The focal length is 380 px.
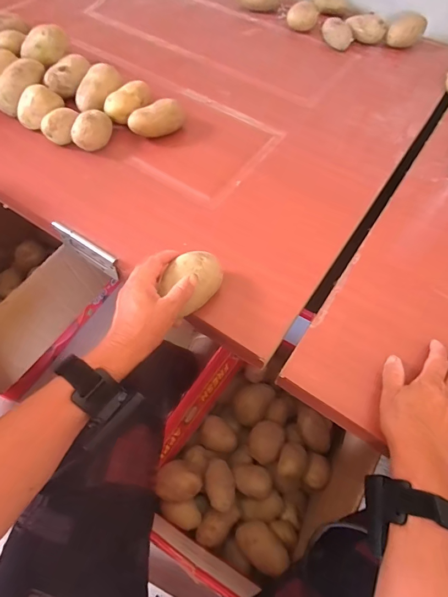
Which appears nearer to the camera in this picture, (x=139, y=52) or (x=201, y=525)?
(x=201, y=525)

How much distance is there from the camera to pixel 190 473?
22.51 inches

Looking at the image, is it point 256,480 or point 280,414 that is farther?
point 280,414

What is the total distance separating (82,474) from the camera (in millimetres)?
365

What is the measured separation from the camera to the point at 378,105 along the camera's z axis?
63.0 centimetres

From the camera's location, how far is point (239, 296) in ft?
1.50

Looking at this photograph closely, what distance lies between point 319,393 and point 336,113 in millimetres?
472

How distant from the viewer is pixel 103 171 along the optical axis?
541 millimetres

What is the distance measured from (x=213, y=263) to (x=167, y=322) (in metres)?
0.09

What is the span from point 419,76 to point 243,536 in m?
0.83

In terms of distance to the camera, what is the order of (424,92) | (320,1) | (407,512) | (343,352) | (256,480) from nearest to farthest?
(407,512), (343,352), (256,480), (424,92), (320,1)

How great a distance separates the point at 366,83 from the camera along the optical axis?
65.7cm

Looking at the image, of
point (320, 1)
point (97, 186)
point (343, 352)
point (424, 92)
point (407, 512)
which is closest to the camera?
point (407, 512)

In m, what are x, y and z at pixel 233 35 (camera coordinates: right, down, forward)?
(0.018, -0.522, 0.746)

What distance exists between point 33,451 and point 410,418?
0.33 metres

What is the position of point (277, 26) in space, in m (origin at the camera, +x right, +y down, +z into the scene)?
(0.107, -0.547, 0.757)

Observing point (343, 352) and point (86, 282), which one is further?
point (86, 282)

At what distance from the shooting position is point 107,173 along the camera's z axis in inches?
21.28

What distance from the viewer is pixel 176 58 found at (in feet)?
2.31

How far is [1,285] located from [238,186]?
58.8 cm

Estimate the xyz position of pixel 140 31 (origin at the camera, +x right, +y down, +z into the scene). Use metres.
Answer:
(-0.161, -0.517, 0.729)

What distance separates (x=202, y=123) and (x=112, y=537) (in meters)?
0.57

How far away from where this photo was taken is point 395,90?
65.0 centimetres
